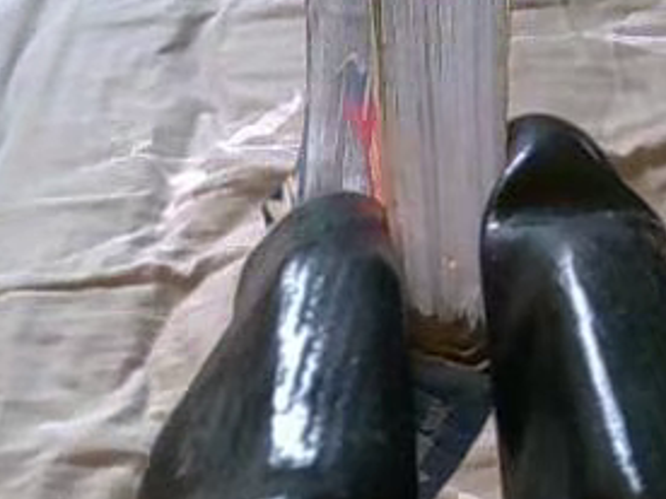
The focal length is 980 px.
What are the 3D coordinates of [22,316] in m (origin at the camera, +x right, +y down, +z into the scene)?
(-0.179, 0.040, 0.577)

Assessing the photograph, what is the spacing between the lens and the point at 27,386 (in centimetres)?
53.9

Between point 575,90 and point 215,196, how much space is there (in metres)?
0.25

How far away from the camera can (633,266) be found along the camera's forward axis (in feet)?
0.23

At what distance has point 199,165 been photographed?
2.139 ft

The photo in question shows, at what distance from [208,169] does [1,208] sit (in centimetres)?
13.5

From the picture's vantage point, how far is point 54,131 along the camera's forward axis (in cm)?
69.9

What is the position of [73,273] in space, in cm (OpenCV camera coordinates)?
(-15.4, 1.6, 59.6)

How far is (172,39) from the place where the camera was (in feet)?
2.48

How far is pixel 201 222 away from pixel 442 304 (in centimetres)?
53.3

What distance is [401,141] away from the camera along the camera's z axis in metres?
0.09

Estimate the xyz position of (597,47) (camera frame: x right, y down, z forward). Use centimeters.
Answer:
(18.2, -14.0, 67.8)

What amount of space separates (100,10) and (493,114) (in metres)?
0.76

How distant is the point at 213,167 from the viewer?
2.125 ft

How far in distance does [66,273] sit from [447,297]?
1.763 ft

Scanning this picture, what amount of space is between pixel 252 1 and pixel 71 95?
157 mm

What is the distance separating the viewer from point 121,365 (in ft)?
1.77

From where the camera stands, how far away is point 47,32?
31.09 inches
